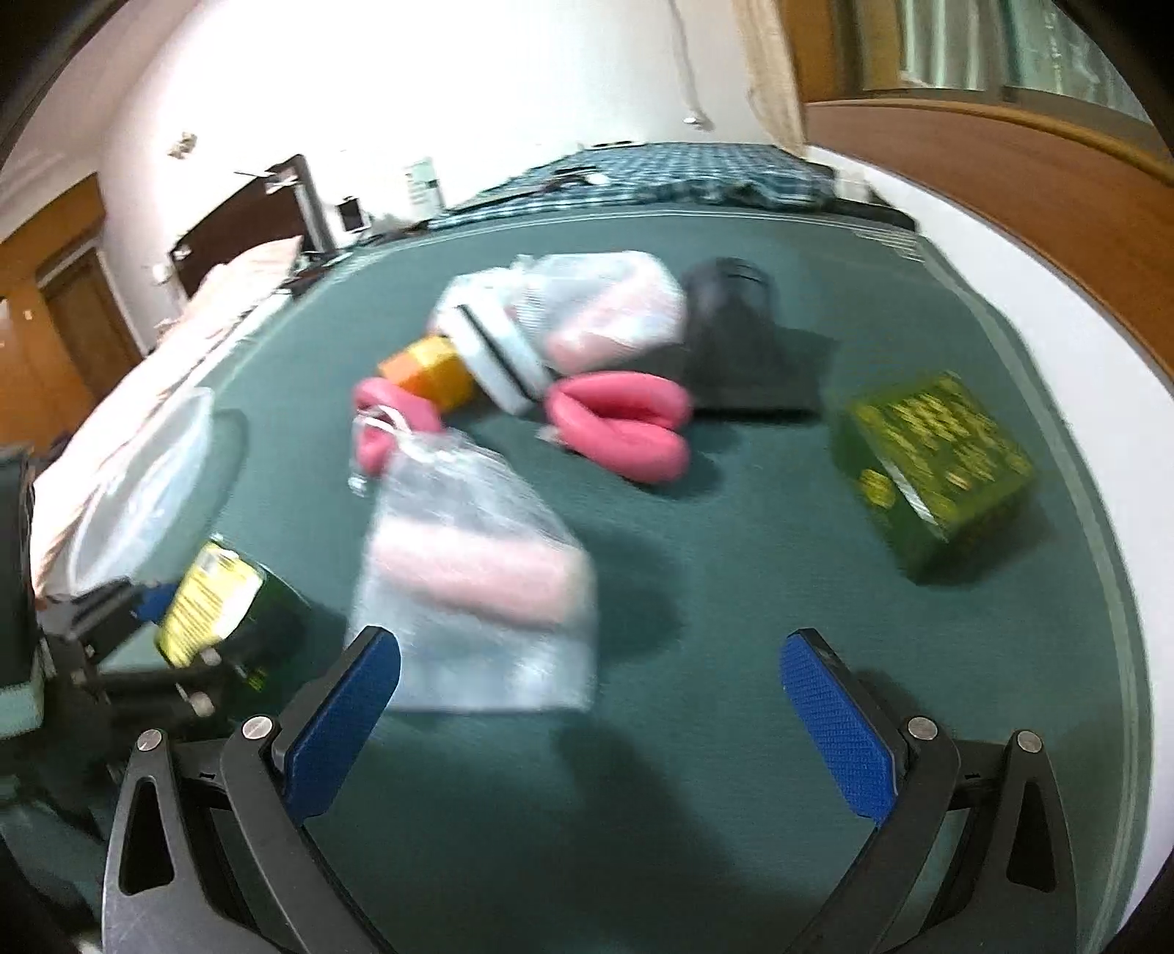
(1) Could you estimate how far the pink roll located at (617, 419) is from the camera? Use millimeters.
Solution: 185 mm
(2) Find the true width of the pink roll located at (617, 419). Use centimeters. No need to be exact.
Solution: 5 cm
